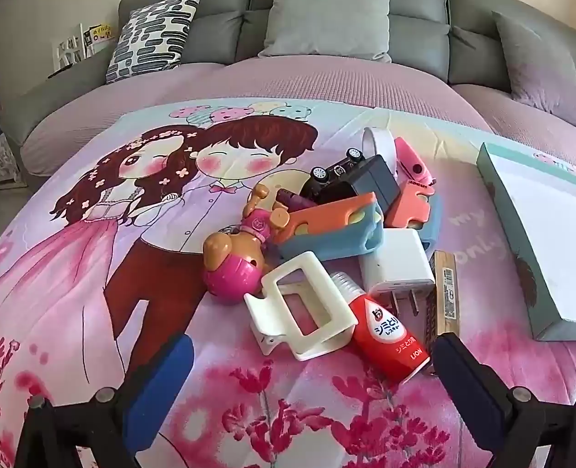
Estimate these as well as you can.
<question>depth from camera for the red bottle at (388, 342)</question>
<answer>~12.6 cm</answer>
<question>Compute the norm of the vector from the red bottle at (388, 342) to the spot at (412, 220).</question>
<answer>~10.1 cm</answer>
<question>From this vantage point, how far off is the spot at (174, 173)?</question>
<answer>~27.4 cm</answer>
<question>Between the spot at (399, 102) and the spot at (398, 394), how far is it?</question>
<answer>~48.4 cm</answer>
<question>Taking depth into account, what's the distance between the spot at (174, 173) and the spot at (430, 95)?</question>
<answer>~52.1 cm</answer>
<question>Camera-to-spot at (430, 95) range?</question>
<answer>~48.9 cm</answer>
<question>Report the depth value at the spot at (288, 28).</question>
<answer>~69.5 cm</answer>
